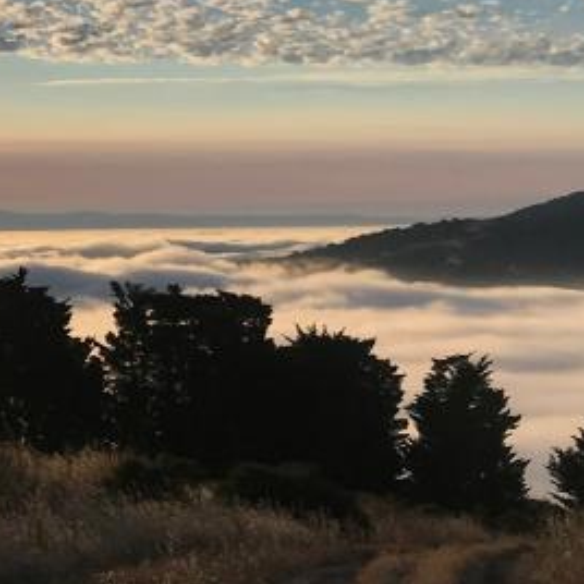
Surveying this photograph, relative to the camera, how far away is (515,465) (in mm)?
58004

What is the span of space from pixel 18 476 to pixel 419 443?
120 ft

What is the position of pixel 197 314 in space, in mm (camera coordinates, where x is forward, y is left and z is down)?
(49762, 3750, 925)

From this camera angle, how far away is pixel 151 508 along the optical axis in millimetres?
18124

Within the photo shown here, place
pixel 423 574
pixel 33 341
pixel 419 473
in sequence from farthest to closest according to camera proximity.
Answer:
pixel 419 473, pixel 33 341, pixel 423 574

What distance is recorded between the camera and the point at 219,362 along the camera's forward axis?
48.6 metres

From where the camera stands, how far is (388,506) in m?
30.7

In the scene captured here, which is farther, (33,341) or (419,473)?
(419,473)

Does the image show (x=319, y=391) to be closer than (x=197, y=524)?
No

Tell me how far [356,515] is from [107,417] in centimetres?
2256

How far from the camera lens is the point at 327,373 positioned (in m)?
50.4

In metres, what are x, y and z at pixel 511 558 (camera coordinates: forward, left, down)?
(15.93, -2.85, 3.48)

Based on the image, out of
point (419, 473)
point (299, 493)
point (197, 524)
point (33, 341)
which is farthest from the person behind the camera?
point (419, 473)

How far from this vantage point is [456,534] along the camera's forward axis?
22.9 m

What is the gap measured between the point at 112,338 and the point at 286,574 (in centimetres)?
3475

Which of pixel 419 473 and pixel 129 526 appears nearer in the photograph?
pixel 129 526

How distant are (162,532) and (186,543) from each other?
388 millimetres

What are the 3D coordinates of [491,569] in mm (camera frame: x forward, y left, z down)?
(14547, -2365, 3301)

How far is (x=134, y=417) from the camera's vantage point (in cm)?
4745

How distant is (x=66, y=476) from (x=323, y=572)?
9012 mm

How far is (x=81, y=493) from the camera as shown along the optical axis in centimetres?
2081

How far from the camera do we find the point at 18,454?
2349cm

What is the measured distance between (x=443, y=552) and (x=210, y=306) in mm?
34103
